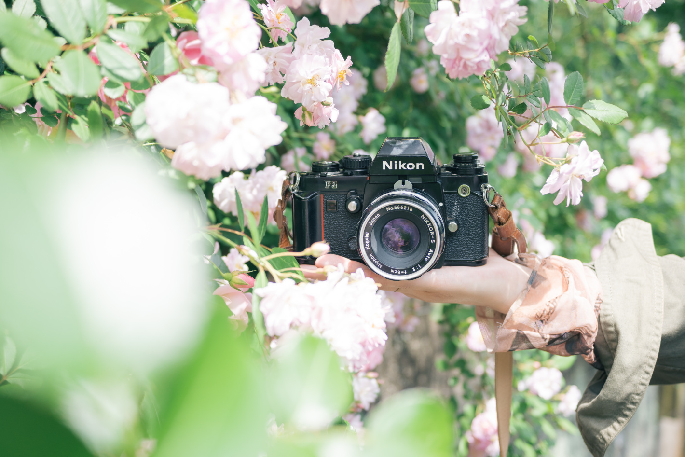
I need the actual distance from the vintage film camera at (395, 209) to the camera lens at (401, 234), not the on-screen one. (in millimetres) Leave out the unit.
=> 20
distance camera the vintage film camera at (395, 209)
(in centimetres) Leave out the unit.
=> 43.1
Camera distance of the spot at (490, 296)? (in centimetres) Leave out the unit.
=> 45.7
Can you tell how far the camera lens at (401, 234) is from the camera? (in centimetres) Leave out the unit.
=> 43.7
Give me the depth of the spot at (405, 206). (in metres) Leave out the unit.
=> 0.428
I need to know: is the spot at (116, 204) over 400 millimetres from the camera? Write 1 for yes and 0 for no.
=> 0
